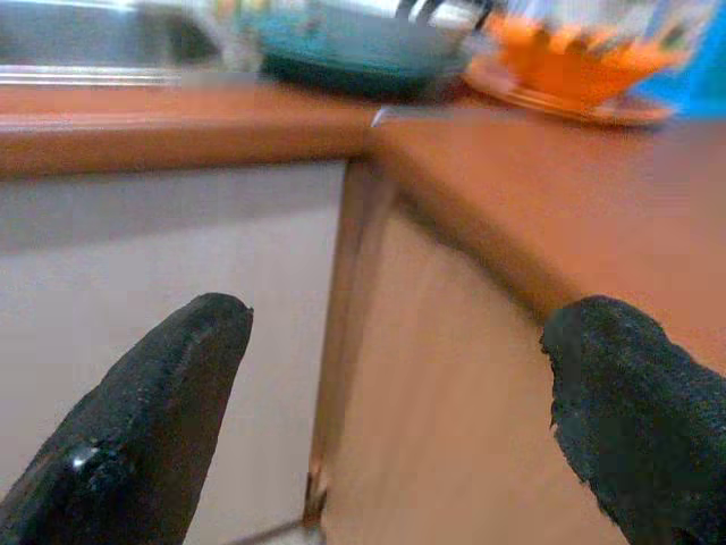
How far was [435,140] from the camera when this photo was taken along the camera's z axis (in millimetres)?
336

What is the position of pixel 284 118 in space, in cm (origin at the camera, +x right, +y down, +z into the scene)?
(-5.7, -11.0, 33.3)

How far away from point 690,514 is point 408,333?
0.37 metres

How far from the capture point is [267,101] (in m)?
0.35

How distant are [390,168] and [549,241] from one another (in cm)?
16.6

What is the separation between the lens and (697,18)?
54.5 centimetres

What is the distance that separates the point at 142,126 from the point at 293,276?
0.657ft

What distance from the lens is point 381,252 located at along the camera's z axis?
1.491 feet

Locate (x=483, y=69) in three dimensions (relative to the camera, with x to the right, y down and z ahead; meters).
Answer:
(0.129, -0.210, 0.479)

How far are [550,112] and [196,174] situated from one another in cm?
32.2

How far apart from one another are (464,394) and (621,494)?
29.5cm

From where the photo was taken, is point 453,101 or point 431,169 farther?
point 453,101

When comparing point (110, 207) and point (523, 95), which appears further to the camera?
point (523, 95)

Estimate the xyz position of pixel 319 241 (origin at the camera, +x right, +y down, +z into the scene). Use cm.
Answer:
(-4.1, -2.6, 43.6)

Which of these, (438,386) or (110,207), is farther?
(438,386)

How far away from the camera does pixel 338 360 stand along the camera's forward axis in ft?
1.85

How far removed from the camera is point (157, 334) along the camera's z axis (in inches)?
3.07

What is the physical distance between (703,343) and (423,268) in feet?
0.75

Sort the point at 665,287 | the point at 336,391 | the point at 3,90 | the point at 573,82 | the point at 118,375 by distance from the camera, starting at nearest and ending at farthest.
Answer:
1. the point at 118,375
2. the point at 665,287
3. the point at 3,90
4. the point at 573,82
5. the point at 336,391

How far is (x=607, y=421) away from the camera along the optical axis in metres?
0.08

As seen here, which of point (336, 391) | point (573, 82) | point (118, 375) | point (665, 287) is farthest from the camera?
point (336, 391)

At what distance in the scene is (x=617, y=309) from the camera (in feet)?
0.28

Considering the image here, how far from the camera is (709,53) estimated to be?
535 mm
